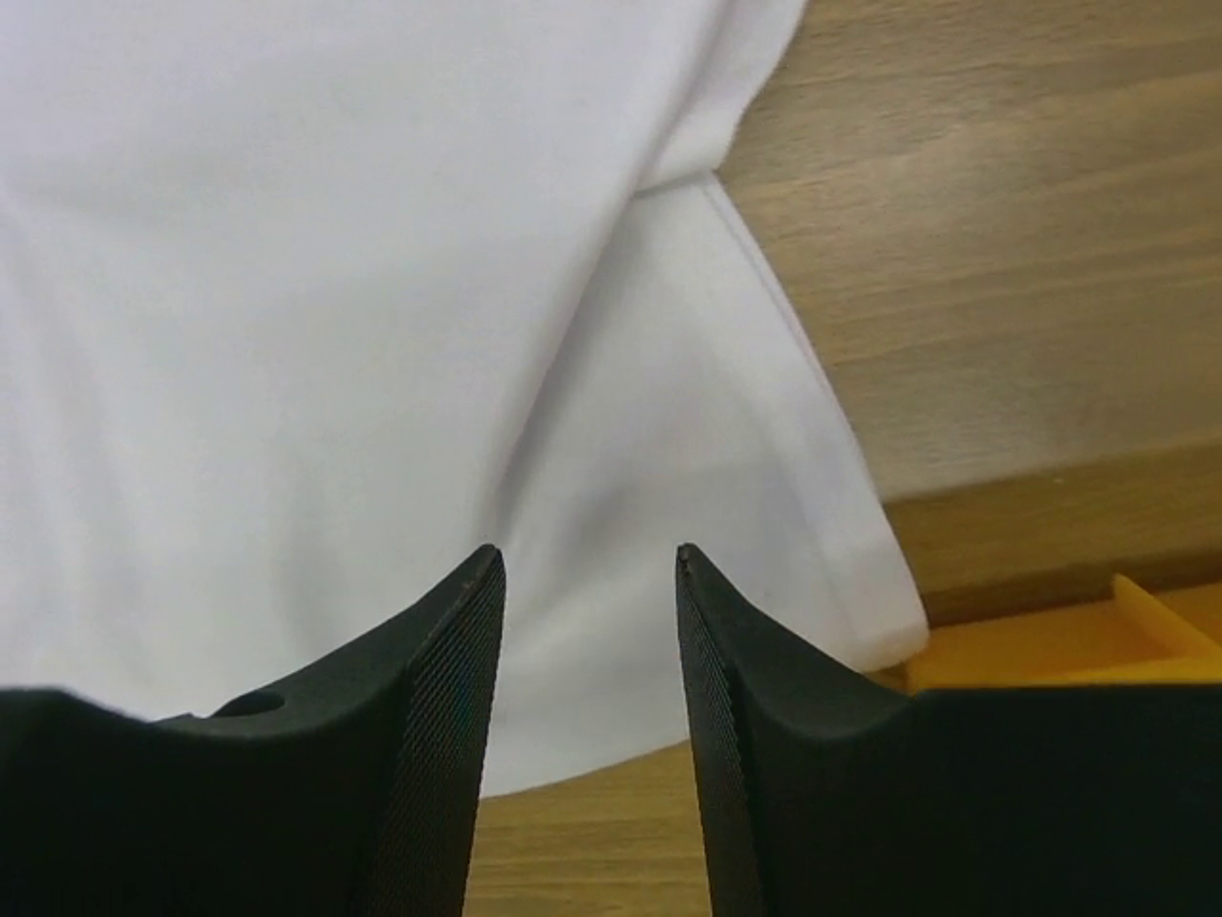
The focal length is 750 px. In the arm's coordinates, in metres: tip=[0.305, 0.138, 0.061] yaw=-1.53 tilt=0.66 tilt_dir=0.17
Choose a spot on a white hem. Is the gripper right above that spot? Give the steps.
White hem: pixel (631, 421)
Spot straight below the gripper: (610, 501)
Gap right in the picture: about 0.006 m
Gap up in the picture: about 0.022 m
Picture right, in the arm's axes = (cos(yaw), sin(yaw)) = (cos(-1.53), sin(-1.53)) = (0.041, -0.999)
Picture up, in the arm's axes = (-sin(yaw), cos(yaw)) = (0.999, 0.041)
Move = gap right * picture right + gap up * picture up = 0.006 * (0.041, -0.999) + 0.022 * (0.999, 0.041) = (0.022, -0.005) m
Goal = tip + move = (0.305, 0.138) + (0.022, -0.005) = (0.327, 0.133) m
Distance to move = sqrt(0.022^2 + (-0.005)^2) = 0.023 m
Lined up (within 0.02 m)? 0.023 >= 0.02, so no
